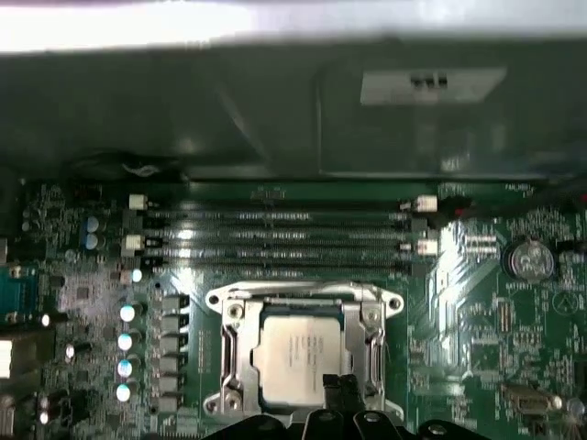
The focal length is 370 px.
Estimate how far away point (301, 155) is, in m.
0.15
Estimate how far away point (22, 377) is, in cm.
18.6
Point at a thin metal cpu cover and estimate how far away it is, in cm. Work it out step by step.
Pixel: (290, 332)
Edge pixels: (222, 349), (383, 349)
Size in the image = 383 - 222 = 161 px
True size ≈ 8.2 cm
Distance from the camera = focal length · true size / size in the image = 370 · 8.2 / 161 = 18.8 cm
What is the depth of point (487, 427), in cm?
17.9
